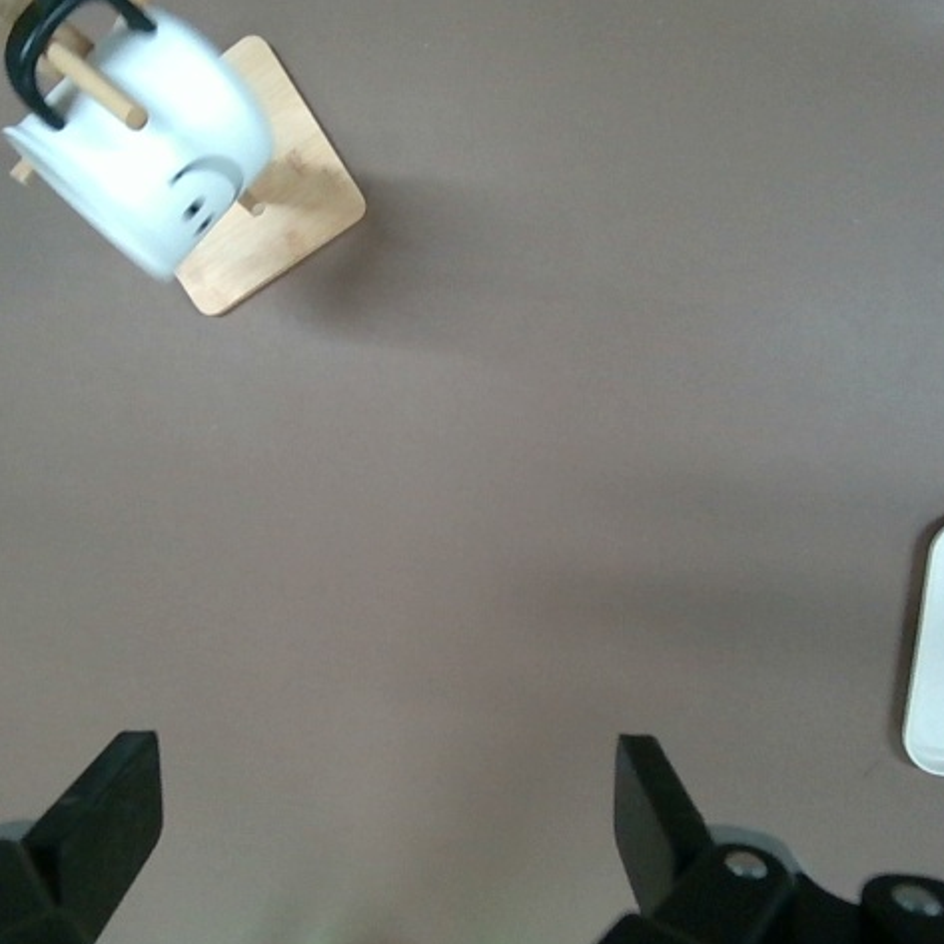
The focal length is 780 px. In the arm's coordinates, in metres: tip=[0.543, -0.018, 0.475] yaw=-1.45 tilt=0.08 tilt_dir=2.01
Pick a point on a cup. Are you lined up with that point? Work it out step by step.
Cup: at (154, 186)
Where the gripper would land: (467, 493)
Error right in the picture ≈ -0.122 m
Error up in the picture ≈ 0.173 m
Picture right, in the arm's axes = (cos(yaw), sin(yaw)) = (cos(-1.45), sin(-1.45)) = (0.121, -0.993)
Picture up, in the arm's axes = (-sin(yaw), cos(yaw)) = (0.993, 0.121)
Move = error right × picture right + error up × picture up = -0.122 × (0.121, -0.993) + 0.173 × (0.993, 0.121) = (0.157, 0.142) m
Target = tip + move = (0.543, -0.018) + (0.157, 0.142) = (0.700, 0.124) m
Distance to move = √(0.157² + 0.142²) = 0.212 m
Lined up (within 0.02 m)? 0.212 ≥ 0.02, so no
